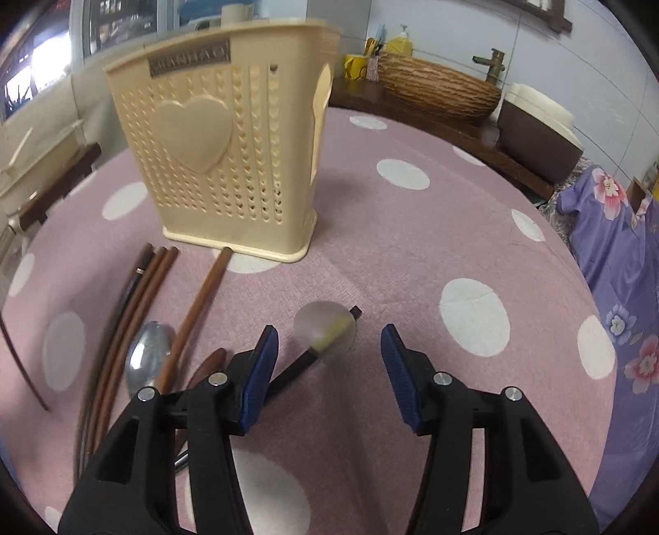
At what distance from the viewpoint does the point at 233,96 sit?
0.094 m

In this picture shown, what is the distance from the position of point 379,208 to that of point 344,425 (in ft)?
0.628

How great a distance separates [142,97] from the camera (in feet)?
0.297

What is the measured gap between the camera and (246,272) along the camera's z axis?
0.178m

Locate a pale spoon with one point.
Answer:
(325,329)

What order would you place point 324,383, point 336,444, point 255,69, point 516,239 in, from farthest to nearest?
point 516,239 → point 324,383 → point 336,444 → point 255,69

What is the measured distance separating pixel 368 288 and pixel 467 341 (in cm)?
8.4

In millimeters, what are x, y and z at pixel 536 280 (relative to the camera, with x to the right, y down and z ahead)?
(218, 14, 200)

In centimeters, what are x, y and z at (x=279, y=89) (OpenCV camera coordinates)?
(-2.1, -7.8, 9.0)

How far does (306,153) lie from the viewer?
0.125m

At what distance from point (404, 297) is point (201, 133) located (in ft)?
0.554

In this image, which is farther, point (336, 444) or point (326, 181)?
point (326, 181)

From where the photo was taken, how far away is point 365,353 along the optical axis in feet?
0.484

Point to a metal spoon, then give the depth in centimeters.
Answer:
[148, 358], 11.8 centimeters

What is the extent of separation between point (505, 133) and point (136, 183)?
707mm

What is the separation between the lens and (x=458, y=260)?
8.09 inches

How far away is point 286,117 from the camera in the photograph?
102 millimetres

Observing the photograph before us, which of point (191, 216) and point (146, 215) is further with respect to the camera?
point (146, 215)

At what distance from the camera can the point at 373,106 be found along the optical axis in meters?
0.555
